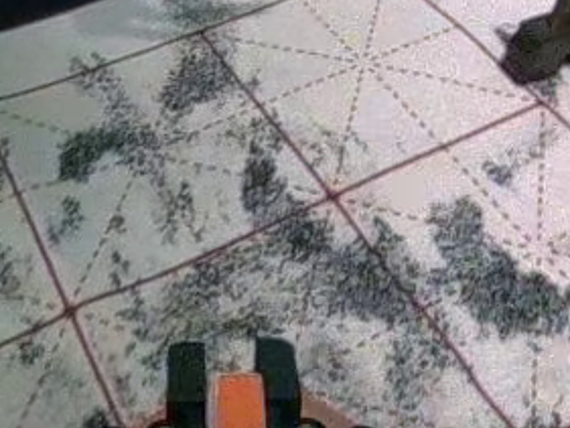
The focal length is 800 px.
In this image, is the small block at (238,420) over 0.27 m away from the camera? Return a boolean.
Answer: False
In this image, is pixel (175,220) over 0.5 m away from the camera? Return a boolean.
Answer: False
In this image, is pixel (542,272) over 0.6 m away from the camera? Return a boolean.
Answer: False
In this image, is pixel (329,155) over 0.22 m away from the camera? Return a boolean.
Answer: True
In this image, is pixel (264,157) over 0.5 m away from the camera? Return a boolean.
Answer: False
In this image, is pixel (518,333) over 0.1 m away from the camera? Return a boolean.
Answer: True
